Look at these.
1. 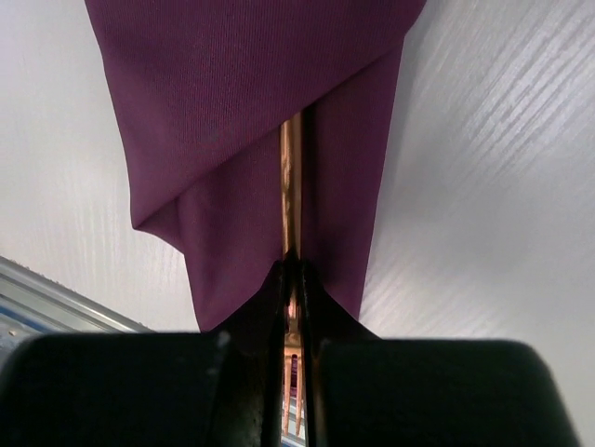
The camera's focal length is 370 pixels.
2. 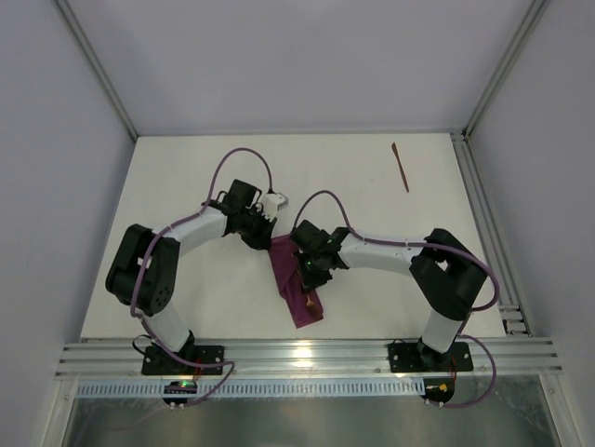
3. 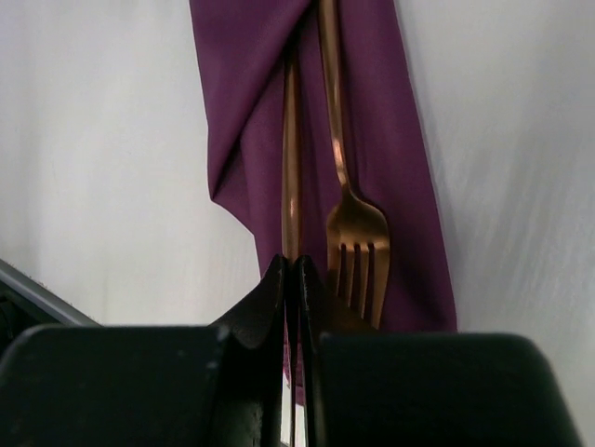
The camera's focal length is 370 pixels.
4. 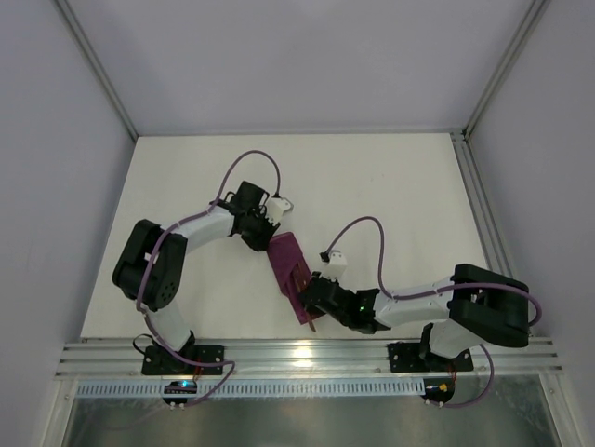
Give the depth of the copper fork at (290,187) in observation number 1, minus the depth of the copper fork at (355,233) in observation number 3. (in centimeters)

-2.3

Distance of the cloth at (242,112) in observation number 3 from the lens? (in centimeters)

15.2

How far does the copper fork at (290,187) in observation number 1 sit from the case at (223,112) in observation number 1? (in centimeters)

3.3

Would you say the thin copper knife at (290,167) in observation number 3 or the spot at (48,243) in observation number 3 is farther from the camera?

spot at (48,243) in observation number 3

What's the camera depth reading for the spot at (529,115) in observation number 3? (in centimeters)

11.5

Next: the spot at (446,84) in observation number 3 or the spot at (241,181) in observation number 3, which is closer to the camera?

spot at (446,84) in observation number 3

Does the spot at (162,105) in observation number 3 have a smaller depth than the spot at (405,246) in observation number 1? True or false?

False.

